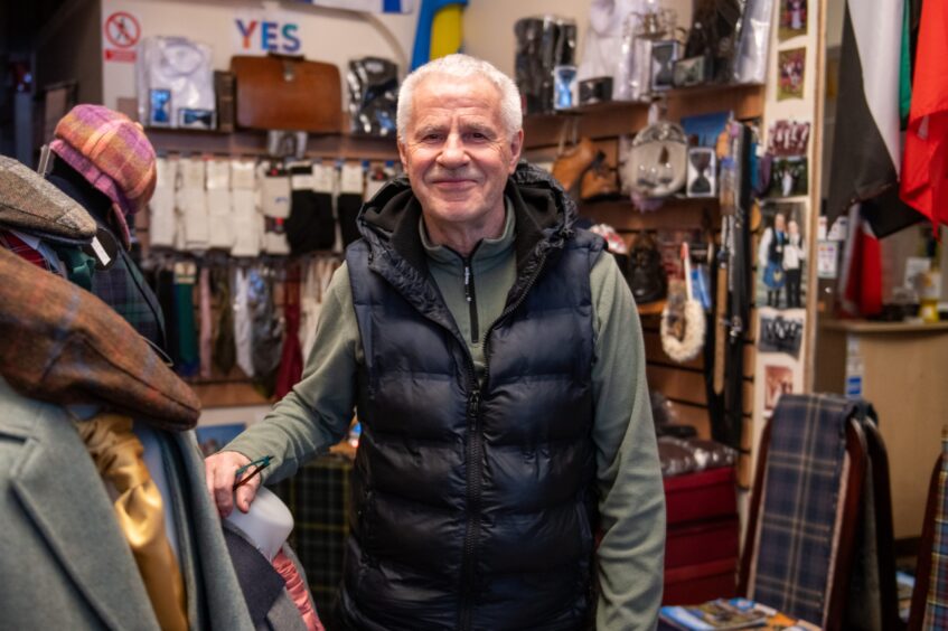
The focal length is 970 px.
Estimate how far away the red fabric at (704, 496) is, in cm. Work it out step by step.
Opposite edges: (665, 500), (736, 487)
Real span ≈ 28.2 cm
Span in pixels = √((736 − 665)² + (500 − 487)²) = 72 px
Depth = focal length × real span / span in pixels = 970 × 28.2 / 72 = 379.9 cm
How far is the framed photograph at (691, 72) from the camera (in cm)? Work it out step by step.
Opposite edges: (673, 71), (708, 71)
Real span ≈ 14.1 cm
Span in pixels = 708 − 673 = 35 px
Depth = focal length × real span / span in pixels = 970 × 14.1 / 35 = 390.8 cm
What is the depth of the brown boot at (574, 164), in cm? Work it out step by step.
Opposite edges: (556, 180), (595, 147)
Real span ≈ 24.4 cm
Span in pixels = √((595 − 556)² + (180 − 147)²) = 51 px
Depth = focal length × real span / span in pixels = 970 × 24.4 / 51 = 464.1 cm
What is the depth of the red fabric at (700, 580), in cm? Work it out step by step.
Opposite edges: (663, 590), (737, 576)
Real span ≈ 29.5 cm
Span in pixels = √((737 − 663)² + (590 − 576)²) = 75 px
Depth = focal length × real span / span in pixels = 970 × 29.5 / 75 = 381.5 cm
